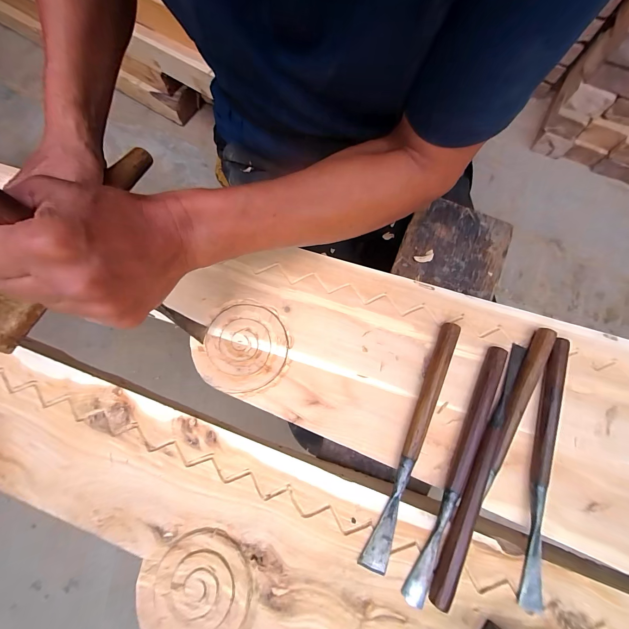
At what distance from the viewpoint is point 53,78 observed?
0.930 feet

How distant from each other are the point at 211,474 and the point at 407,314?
0.889 feet

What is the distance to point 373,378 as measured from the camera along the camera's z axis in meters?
0.316

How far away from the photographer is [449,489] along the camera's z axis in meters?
0.282

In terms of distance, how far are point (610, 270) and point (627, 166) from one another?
1.233 feet

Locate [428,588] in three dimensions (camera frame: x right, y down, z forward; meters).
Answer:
(0.104, 0.250, 0.261)

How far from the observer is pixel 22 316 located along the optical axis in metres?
0.259

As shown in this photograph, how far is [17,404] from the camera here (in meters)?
0.306

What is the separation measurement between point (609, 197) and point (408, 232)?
111.9 cm

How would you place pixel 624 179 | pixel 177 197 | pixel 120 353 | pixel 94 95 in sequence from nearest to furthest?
pixel 177 197 < pixel 94 95 < pixel 120 353 < pixel 624 179

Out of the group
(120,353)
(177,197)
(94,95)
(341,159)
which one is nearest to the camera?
(177,197)

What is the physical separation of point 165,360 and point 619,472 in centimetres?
98.7

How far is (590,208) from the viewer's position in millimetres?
1026

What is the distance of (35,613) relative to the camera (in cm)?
77.2

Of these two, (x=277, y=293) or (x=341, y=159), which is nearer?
(x=341, y=159)

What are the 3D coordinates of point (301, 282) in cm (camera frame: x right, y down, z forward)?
(-1.5, -3.7, 33.7)

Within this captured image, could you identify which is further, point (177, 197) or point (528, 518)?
point (528, 518)

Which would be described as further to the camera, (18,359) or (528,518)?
(18,359)

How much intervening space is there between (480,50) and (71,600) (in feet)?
4.397

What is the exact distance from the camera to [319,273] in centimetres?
33.8

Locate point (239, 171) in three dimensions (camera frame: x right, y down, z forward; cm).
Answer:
(-11.4, -21.7, 43.3)

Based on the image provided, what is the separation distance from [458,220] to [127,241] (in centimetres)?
42.5

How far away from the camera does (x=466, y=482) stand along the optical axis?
28.1cm
